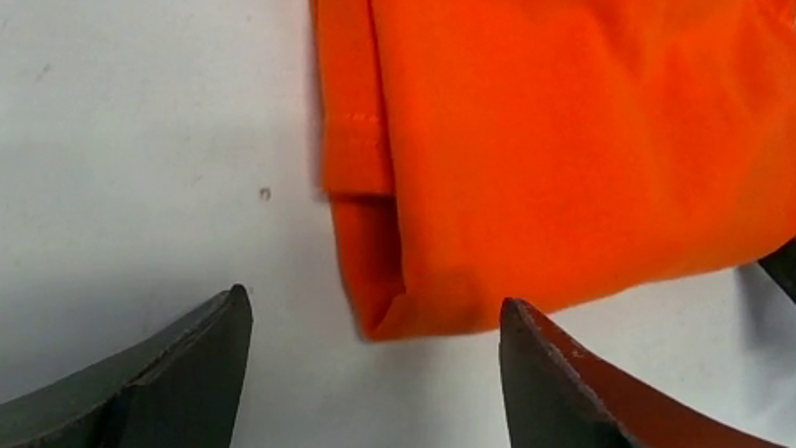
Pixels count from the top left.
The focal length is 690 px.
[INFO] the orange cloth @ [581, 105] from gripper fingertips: 9.4 cm.
